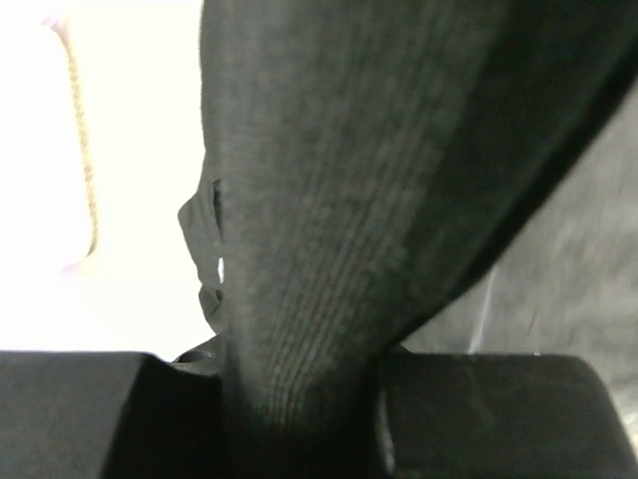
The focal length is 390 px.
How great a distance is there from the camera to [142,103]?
0.359 m

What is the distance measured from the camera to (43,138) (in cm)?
46.7

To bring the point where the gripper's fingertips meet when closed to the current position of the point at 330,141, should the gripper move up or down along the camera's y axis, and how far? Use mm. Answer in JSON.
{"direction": "up", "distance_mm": 32}

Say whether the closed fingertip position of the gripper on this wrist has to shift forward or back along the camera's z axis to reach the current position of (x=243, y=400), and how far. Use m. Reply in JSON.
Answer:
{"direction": "back", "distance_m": 0.092}

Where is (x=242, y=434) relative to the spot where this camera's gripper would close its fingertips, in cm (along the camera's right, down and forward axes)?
(-0.8, 1.2, -9.0)

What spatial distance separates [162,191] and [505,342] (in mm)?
302

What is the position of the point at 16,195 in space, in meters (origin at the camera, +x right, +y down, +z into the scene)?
(-0.353, -0.048, 0.440)

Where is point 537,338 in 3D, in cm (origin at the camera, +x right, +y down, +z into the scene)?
(7.6, 3.7, 14.1)

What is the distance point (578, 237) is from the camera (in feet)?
0.421

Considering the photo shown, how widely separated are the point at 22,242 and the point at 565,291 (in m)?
0.531

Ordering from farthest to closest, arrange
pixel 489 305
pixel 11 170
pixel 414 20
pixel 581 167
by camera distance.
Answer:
pixel 11 170 > pixel 489 305 > pixel 581 167 > pixel 414 20

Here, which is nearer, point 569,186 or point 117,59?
point 569,186

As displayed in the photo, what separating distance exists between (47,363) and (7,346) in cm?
75.3

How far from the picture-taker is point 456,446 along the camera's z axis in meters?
0.029

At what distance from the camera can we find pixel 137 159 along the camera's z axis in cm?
38.0

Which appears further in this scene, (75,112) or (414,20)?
(75,112)

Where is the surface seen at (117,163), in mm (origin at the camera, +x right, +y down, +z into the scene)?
(-226, -80, 419)

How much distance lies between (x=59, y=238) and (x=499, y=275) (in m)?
0.515

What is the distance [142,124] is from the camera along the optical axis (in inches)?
14.31

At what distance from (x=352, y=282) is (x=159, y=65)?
0.335 m

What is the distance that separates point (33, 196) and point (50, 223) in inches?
1.39

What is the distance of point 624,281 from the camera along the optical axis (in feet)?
0.398

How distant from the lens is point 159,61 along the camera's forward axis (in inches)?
12.79

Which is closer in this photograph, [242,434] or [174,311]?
[242,434]

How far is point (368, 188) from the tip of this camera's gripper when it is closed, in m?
0.096

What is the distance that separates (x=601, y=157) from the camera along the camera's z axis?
0.399 ft

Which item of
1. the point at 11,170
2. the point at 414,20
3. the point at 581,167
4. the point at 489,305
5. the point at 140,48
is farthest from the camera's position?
the point at 11,170
